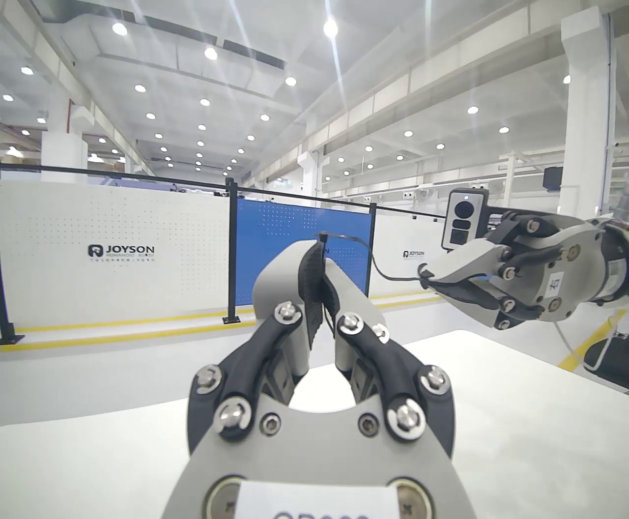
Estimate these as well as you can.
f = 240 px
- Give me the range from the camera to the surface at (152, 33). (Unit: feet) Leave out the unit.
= 11.9
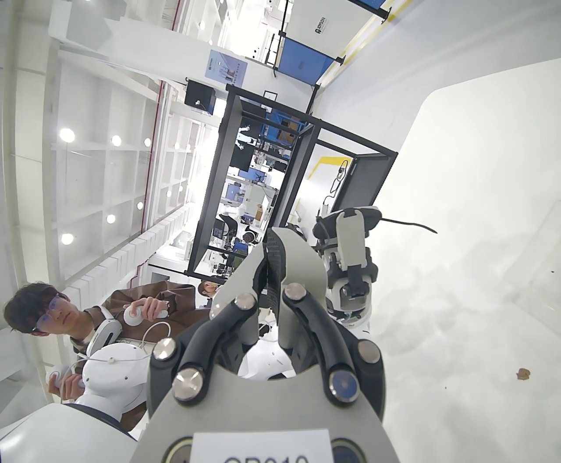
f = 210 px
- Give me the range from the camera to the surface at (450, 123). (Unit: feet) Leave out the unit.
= 1.2
